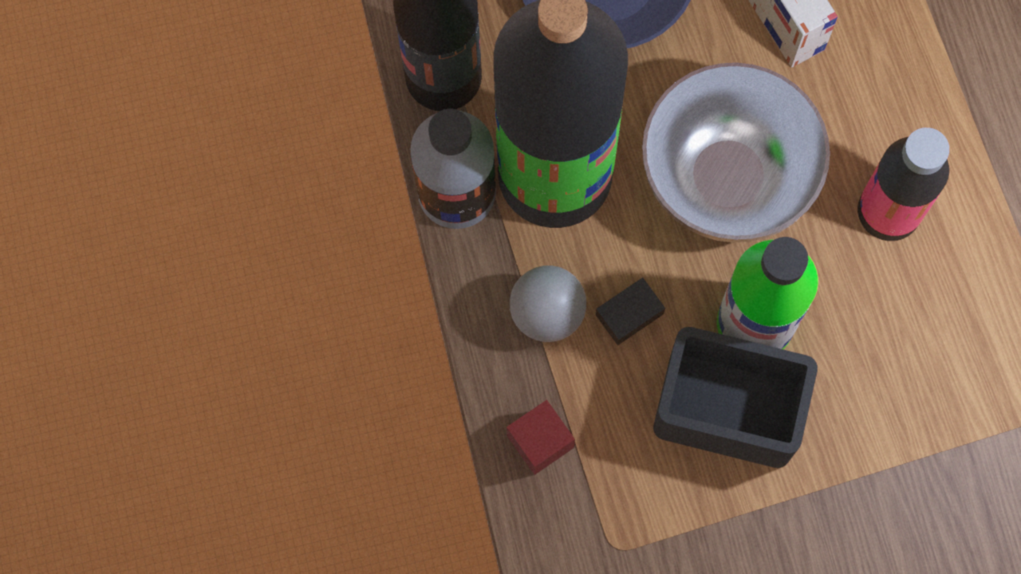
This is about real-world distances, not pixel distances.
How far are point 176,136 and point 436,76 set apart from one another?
1.054 meters

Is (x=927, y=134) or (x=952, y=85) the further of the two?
(x=952, y=85)

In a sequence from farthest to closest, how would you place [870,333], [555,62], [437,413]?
[437,413] > [870,333] > [555,62]

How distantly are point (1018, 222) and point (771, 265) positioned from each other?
0.288 meters

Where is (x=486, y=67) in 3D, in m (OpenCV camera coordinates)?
(-0.019, -0.171, 1.489)

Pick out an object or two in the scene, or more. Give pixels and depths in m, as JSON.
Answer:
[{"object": "block", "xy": [630, 311], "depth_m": 1.417}, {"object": "bottle", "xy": [904, 185], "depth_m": 1.344}]

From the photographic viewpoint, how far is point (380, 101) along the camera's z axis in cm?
240.8

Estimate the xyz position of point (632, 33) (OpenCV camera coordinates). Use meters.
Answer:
(0.094, -0.197, 1.480)

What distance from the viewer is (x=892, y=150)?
4.441ft

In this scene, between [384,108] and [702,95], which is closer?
[702,95]

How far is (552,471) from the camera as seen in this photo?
1.406m

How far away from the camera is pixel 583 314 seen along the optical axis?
4.597ft

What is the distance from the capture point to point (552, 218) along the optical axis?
143.2cm

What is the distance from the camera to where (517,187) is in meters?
1.394

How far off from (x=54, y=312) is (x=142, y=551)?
318mm

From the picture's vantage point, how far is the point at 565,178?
1.341m

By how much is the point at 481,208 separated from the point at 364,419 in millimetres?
912

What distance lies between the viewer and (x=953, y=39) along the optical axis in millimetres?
1494
